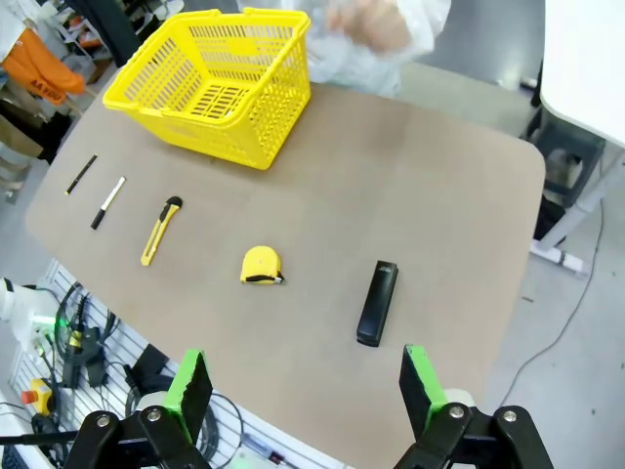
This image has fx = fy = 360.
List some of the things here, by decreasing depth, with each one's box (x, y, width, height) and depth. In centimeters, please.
gray plastic stool: [521, 107, 84, 101]; 107.3 cm
yellow plastic basket: [104, 8, 207, 161]; 72.6 cm
yellow utility knife: [141, 196, 42, 70]; 64.3 cm
yellow tape measure: [240, 246, 44, 38]; 54.2 cm

